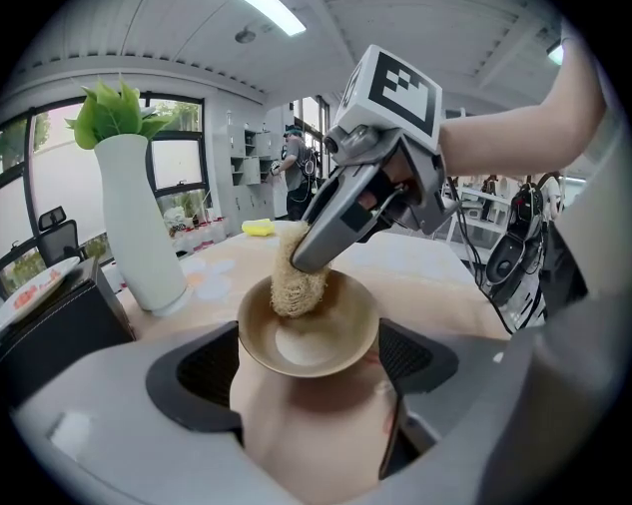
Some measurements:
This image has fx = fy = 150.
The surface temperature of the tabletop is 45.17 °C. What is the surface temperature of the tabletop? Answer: 45.17 °C
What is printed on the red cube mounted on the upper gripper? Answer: The cube is white rather than red, and it has a black-and-white square marker pattern printed on it.
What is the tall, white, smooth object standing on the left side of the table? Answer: It is a vase.
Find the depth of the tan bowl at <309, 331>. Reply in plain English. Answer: Maybe 0.14 meters.
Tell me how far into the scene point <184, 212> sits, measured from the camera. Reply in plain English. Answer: 1.87 meters.
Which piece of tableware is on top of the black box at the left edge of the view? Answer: Plate
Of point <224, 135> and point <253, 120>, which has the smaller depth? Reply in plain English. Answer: That would be point <224, 135>.
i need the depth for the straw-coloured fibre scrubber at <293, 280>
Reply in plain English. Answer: 0.14 meters, roughly.
